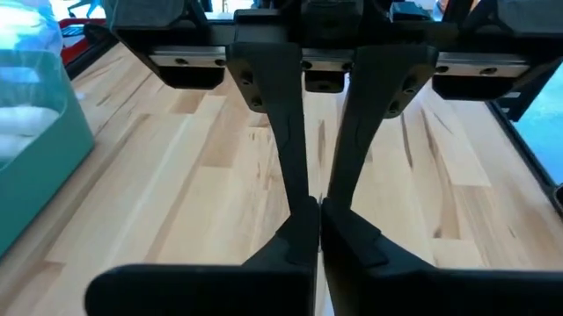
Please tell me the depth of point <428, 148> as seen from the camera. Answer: about 371 mm
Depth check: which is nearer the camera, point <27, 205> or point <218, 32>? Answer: point <218, 32>
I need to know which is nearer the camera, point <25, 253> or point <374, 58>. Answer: point <374, 58>
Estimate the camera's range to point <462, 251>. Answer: about 271 mm
